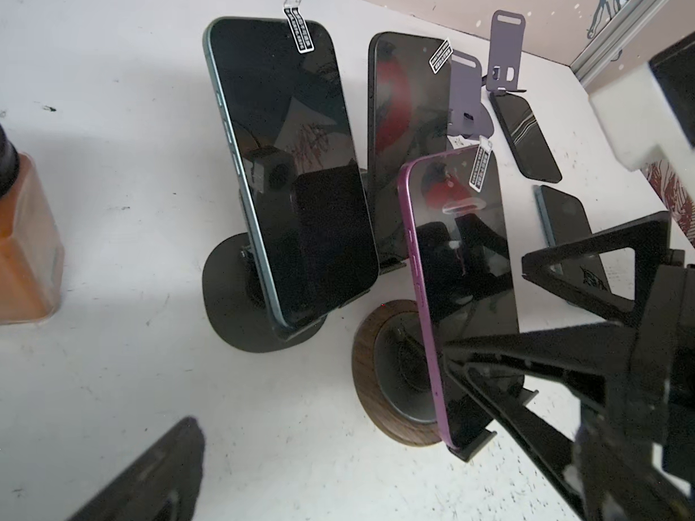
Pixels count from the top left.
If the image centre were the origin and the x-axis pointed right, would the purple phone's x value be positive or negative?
Positive.
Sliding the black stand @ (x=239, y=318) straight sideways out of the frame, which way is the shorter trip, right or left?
Left.
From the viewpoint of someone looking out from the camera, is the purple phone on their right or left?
Right.
